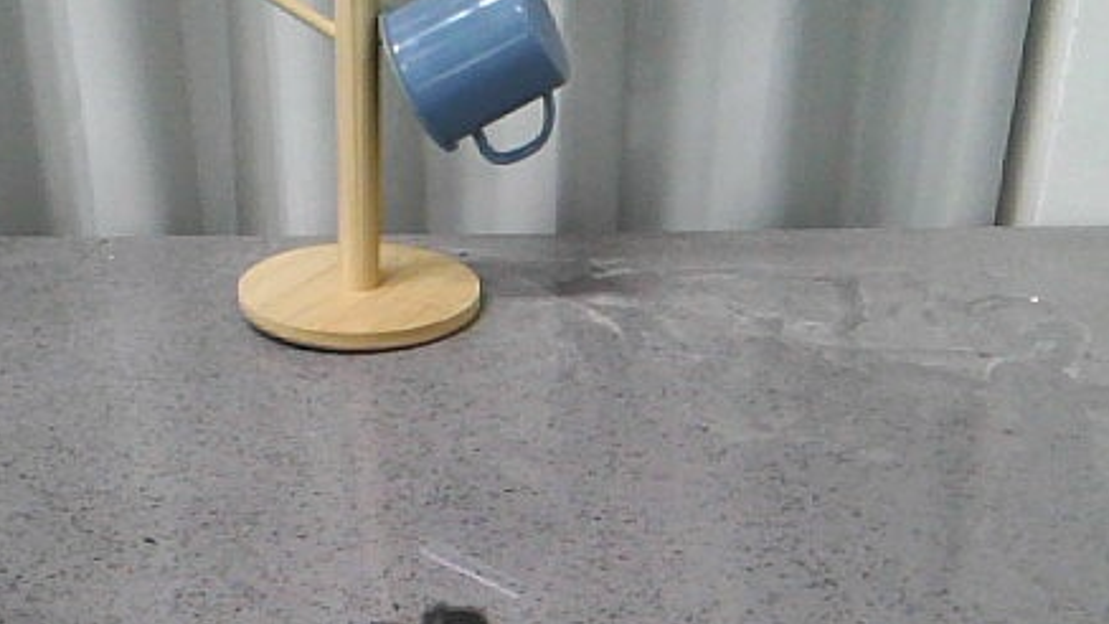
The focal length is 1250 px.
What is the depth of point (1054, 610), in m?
0.396
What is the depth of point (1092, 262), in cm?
68.9
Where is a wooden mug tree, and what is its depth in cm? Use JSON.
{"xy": [354, 295], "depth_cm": 63.3}
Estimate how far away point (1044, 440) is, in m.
0.501
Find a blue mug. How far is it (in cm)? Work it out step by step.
Location: (478, 49)
Endpoints: (414, 106), (559, 33)
Span in pixels = √((559 - 414)² + (106 - 33)²) = 162 px
True span ≈ 7.5 cm
Distance from the camera = focal length · true span / span in pixels = 1250 · 7.5 / 162 = 57.9 cm
